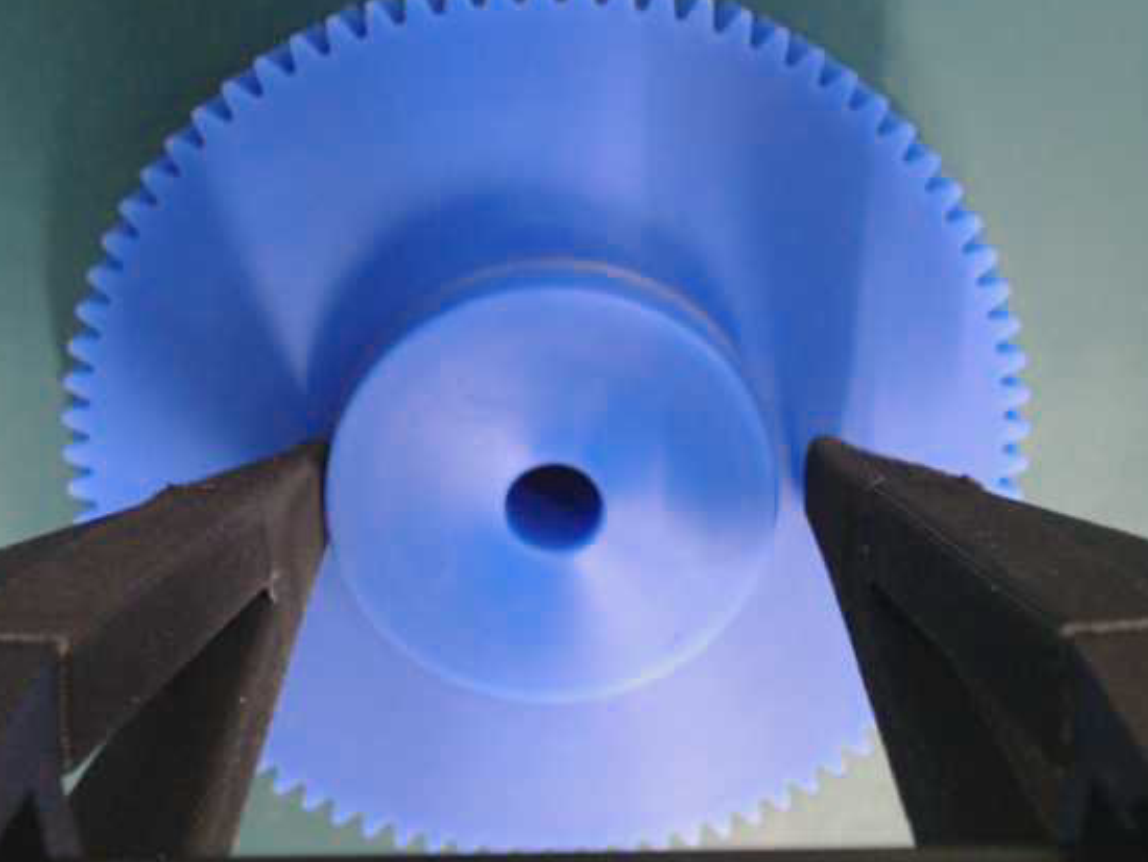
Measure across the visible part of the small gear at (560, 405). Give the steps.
True size ≈ 12.7 cm
Endpoints: (299, 34), (818, 772)
Apparent size = sqrt((818 - 299)^2 + (772 - 34)^2) = 902 px
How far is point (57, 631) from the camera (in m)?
0.098
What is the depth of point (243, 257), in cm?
16.8
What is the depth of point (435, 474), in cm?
16.8
